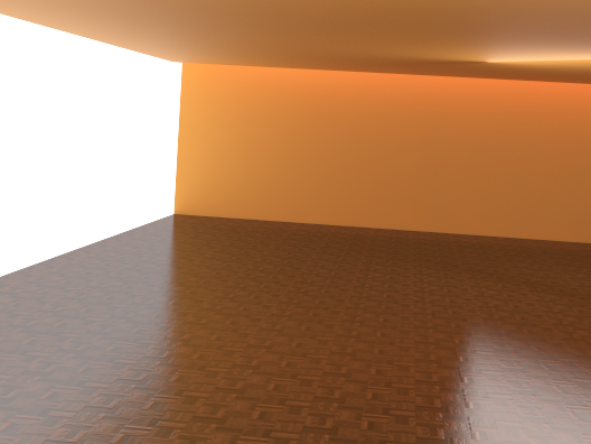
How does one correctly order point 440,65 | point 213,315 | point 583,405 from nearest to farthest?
point 583,405 → point 213,315 → point 440,65

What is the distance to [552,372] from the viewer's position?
4874 millimetres

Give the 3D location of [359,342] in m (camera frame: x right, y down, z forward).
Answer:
(0.34, 0.63, 5.29)

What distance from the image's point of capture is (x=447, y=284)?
24.4 ft

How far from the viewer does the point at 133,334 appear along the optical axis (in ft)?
16.9

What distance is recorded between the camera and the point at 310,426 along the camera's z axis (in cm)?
380

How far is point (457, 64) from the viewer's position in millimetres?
8513

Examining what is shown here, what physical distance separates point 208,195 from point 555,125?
13.0ft

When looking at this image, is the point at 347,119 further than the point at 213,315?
Yes

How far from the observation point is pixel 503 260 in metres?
9.00

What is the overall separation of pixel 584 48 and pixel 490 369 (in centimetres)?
250

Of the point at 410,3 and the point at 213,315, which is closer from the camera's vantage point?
the point at 410,3

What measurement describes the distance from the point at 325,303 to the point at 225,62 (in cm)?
454

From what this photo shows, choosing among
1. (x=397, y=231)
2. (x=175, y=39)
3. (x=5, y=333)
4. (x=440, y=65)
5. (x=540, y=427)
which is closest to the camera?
(x=540, y=427)

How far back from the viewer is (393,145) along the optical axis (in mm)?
11069

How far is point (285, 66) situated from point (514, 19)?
18.6ft

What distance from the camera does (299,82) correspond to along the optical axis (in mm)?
11123

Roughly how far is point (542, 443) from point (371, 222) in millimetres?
7459

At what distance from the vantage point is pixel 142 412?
3857 millimetres

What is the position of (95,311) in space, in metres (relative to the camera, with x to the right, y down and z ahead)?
(-1.13, 0.50, 5.69)

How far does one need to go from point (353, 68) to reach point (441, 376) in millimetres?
5900

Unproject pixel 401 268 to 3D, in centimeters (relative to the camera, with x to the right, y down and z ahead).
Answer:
(86, 37, 812)

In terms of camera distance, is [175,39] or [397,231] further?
[397,231]
